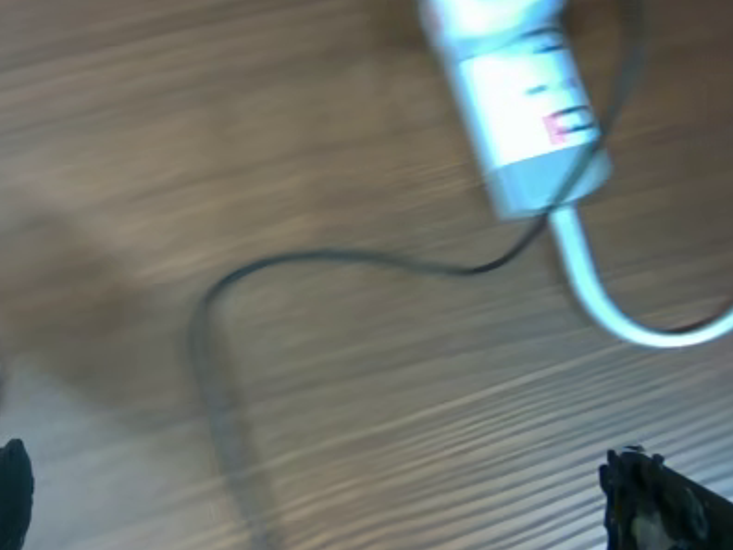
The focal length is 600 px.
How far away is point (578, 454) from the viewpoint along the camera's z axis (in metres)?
0.370

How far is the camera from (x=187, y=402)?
1.114 ft

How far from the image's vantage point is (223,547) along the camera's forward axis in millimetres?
332

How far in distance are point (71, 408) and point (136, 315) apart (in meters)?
0.063

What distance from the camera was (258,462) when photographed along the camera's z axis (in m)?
0.341

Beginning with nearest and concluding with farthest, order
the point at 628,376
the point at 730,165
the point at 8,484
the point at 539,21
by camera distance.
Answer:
the point at 8,484
the point at 539,21
the point at 628,376
the point at 730,165

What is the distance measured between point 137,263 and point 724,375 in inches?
14.42

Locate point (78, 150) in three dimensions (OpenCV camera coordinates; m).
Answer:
(-0.175, -0.075, 0.350)

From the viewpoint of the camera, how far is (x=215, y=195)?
14.11 inches

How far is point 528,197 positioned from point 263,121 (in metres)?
0.168

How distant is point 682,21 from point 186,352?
0.399 metres

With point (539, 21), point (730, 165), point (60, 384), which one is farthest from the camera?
point (730, 165)

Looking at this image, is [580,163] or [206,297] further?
[580,163]

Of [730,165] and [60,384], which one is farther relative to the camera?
[730,165]

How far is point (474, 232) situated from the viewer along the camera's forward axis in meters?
0.379

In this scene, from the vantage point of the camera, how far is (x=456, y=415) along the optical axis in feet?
1.187

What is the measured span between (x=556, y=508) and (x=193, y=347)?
232 mm

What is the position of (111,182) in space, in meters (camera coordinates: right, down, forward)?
(-0.154, -0.056, 0.350)

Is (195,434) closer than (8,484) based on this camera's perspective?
No

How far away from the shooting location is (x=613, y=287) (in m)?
0.388

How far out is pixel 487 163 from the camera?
38.4 centimetres

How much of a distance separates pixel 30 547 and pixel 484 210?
12.83 inches

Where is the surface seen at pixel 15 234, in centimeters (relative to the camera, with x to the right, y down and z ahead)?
(-20.7, -2.4, 33.7)
